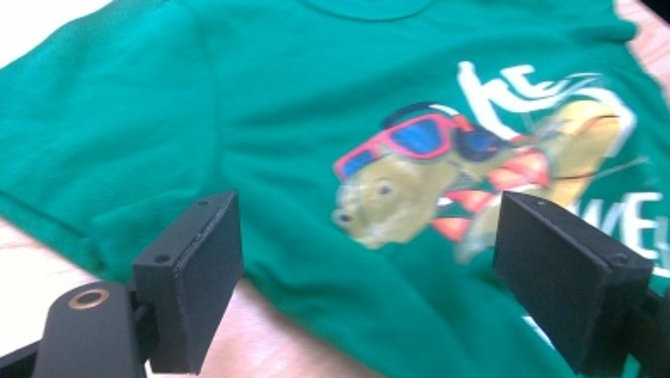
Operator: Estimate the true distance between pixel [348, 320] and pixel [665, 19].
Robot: 46 cm.
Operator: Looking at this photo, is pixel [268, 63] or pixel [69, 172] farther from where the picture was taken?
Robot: Pixel [268, 63].
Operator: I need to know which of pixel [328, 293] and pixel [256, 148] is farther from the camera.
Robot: Pixel [256, 148].
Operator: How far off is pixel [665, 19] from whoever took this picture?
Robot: 37 cm.
